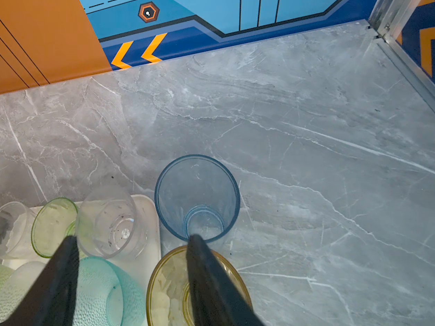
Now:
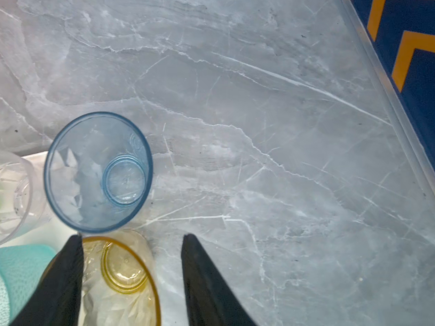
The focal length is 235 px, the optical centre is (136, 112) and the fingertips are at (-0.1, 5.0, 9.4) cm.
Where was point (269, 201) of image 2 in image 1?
[361, 270]
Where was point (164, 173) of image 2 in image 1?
[241, 226]
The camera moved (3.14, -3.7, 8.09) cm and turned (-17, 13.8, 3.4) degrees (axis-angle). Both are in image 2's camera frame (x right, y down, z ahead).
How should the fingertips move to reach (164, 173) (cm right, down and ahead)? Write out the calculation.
In image 1: (241, 226)
Lens distortion: small, but non-square pixels can throw off triangulation
Depth ≈ 30.4 cm
Right of the camera ≈ 3.6 cm
Down from the camera ≈ 7.3 cm
Offset = (right, down, depth) − fingertips = (3.6, 7.3, 30.4) − (-0.1, 5.0, 9.4) = (3.7, 2.3, 21.0) cm
Between the fingers? no
